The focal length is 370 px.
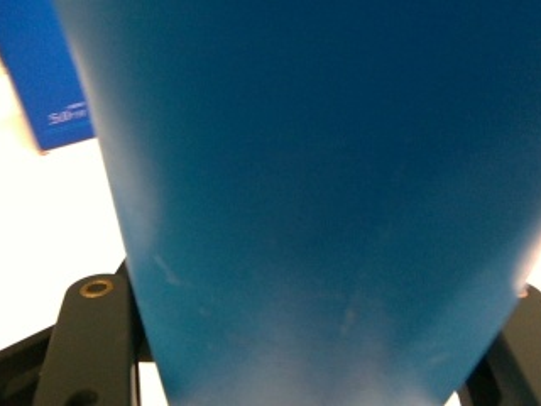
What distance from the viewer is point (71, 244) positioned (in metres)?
0.257

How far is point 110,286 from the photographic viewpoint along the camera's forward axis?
7.9cm

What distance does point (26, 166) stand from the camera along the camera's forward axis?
1.057 ft

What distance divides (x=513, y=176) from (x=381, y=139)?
0.017 m

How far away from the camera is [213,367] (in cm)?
6.6

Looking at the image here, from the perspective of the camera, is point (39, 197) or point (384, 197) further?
point (39, 197)

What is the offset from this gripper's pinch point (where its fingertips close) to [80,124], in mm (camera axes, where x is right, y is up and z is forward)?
(-187, 83, 233)

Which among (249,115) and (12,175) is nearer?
(249,115)

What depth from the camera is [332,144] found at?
0.129ft

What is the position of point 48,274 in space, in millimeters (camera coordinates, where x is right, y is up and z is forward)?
(-149, -48, 236)

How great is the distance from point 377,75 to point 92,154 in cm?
35.8

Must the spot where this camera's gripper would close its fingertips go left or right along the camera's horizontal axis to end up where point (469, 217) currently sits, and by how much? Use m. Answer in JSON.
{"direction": "right", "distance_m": 0.023}

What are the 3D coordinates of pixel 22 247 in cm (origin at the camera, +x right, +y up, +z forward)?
(-17.8, -3.2, 25.1)

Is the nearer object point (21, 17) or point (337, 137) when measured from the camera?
point (337, 137)

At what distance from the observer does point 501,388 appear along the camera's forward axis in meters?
0.066

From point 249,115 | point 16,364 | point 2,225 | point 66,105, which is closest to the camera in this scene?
point 249,115

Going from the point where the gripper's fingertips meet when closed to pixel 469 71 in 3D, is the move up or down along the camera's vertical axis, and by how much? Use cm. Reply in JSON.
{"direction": "up", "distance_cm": 1.9}

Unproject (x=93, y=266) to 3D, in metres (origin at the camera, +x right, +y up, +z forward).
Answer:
(-0.121, -0.043, 0.243)

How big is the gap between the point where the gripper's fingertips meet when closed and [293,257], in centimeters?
6.4

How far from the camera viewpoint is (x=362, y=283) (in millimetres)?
51

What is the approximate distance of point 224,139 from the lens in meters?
0.040

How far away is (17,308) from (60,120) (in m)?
0.190

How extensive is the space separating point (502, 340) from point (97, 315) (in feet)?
0.250

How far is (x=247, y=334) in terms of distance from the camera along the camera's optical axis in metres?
0.059

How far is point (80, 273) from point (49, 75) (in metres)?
0.188

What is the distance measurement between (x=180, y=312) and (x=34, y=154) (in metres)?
0.353

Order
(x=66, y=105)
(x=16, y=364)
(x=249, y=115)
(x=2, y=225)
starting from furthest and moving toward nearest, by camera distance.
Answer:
(x=66, y=105)
(x=2, y=225)
(x=16, y=364)
(x=249, y=115)
